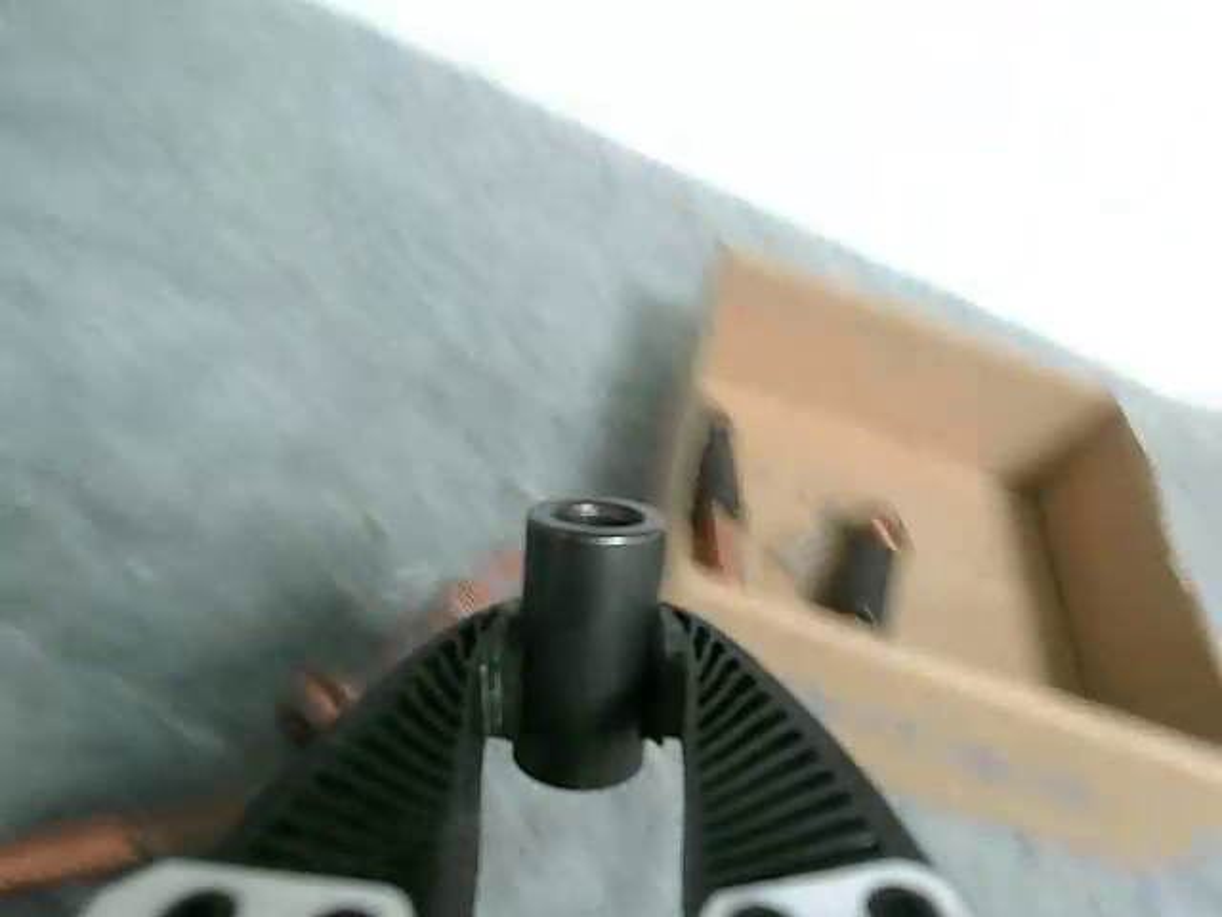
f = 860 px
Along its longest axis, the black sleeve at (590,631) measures 4 cm.
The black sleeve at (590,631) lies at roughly 11 cm from the camera.
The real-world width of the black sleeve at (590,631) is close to 2 cm.
